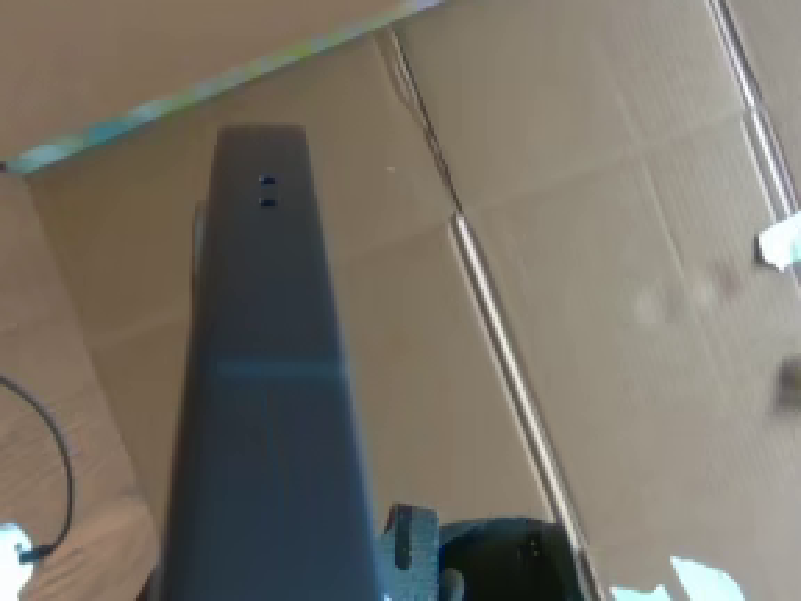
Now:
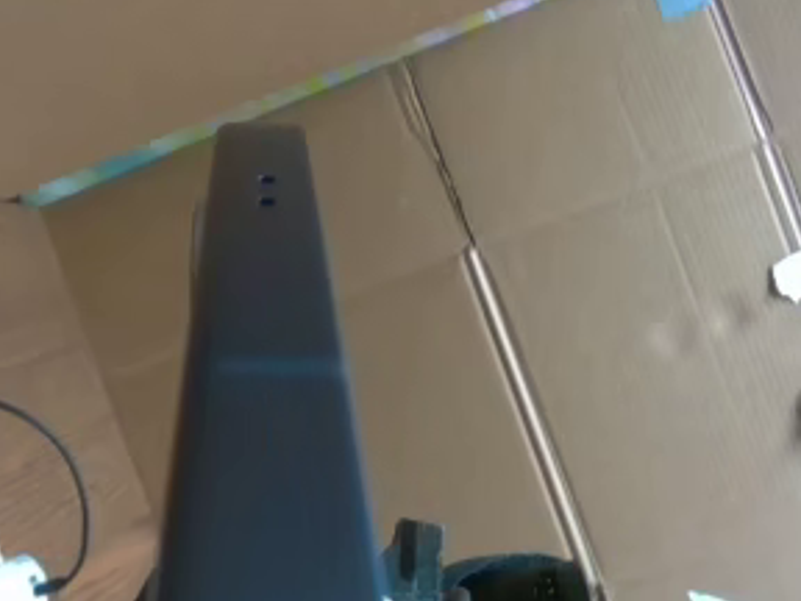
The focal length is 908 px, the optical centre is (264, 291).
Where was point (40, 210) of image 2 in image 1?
[24, 177]
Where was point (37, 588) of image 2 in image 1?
[23, 556]
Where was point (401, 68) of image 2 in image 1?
[390, 33]
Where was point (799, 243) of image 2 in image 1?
[785, 211]
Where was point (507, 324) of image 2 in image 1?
[494, 292]
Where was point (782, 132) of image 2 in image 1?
[771, 99]
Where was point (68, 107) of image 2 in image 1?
[50, 70]
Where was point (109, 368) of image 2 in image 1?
[95, 337]
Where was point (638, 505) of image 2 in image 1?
[622, 471]
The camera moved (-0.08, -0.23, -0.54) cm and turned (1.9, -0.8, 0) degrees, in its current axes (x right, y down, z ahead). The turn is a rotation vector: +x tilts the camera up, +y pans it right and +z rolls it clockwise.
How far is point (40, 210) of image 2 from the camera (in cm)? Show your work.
In image 1: (24, 177)
Lens distortion: small
With the camera's turn undone = (24, 177) rotated by (-1.9, 0.8, 0) degrees = (38, 208)
Disparity in x = 38 − 40 = -2 px, too small to triangulate
Estimated depth ≈ 104.9 cm
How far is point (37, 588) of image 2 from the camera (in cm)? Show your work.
In image 1: (23, 556)
Lens distortion: small
With the camera's turn undone = (23, 556) rotated by (-1.9, 0.8, 0) degrees = (34, 588)
Disparity in x = 34 − 37 = -3 px, too small to triangulate
Estimated depth ≈ 66.1 cm
